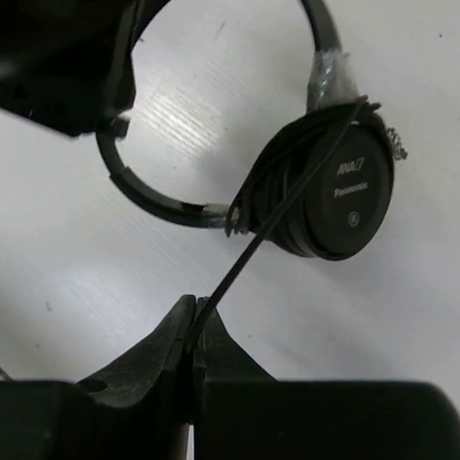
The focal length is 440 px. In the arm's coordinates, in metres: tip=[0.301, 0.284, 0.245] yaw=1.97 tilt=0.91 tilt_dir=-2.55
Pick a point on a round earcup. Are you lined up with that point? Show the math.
Round earcup: at (337, 190)
Where the gripper would land, going straight down: (273, 276)
Offset right in the image: about 0.048 m
Offset up in the image: about 0.050 m
Image right, in the arm's axes = (cos(yaw), sin(yaw)) = (cos(1.97), sin(1.97)) = (-0.389, 0.921)
Image up, in the arm's axes = (-sin(yaw), cos(yaw)) = (-0.921, -0.389)
Move = offset right * image right + offset up * image up = 0.048 * (-0.389, 0.921) + 0.050 * (-0.921, -0.389) = (-0.065, 0.025) m
Goal = tip + move = (0.301, 0.284) + (-0.065, 0.025) = (0.236, 0.309) m
Length of the move = sqrt((-0.065)^2 + 0.025^2) = 0.070 m
Lined up (within 0.02 m)? 0.070 >= 0.02, so no
